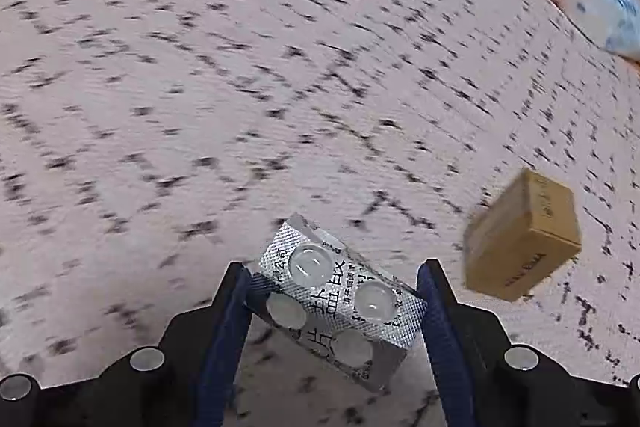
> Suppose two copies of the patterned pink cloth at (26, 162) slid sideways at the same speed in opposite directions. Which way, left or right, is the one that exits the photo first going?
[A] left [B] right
A
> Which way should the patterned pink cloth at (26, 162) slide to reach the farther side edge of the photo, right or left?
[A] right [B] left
A
